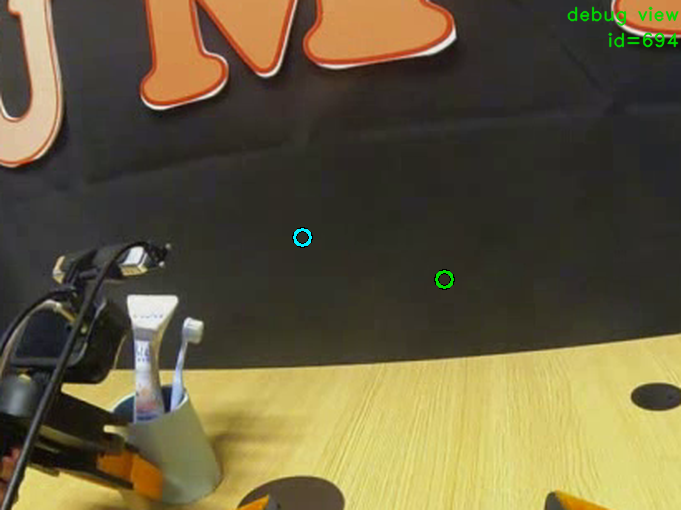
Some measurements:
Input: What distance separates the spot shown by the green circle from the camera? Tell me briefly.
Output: Somewhere near 577 millimeters.
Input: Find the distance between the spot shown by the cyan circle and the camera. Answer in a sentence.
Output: The camera is 602 millimeters from the spot shown by the cyan circle.
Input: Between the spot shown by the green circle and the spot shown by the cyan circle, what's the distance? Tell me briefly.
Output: ~168 millimeters
